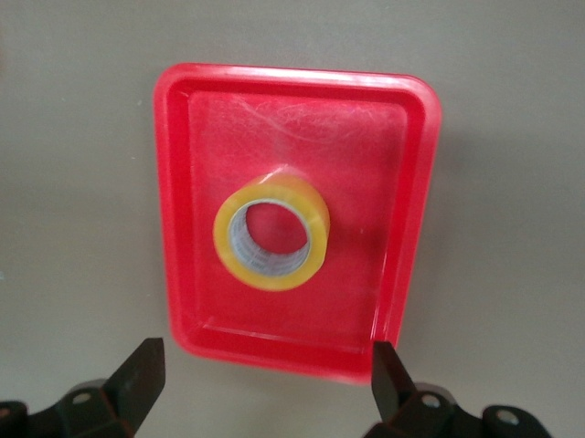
<question>Say whether the tape at 265,269 is less than 0.1 m from the pincer tips.</question>
<answer>no</answer>
